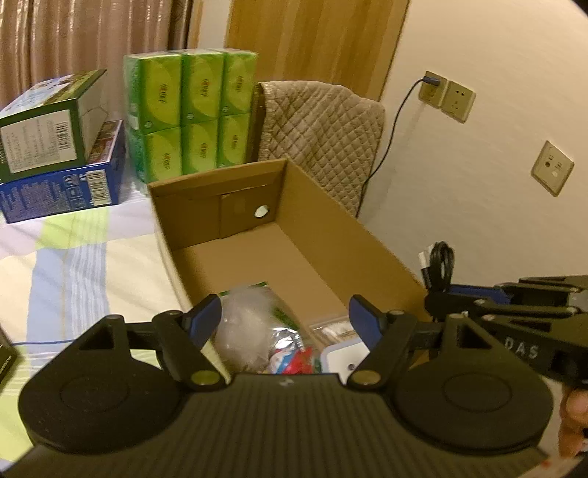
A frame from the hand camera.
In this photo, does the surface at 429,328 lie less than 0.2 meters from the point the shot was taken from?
Yes.
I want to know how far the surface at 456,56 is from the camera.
The surface at 456,56 has a depth from the camera of 0.492 meters.
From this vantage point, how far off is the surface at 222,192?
The range from the camera to the surface at 222,192 is 0.376 meters.
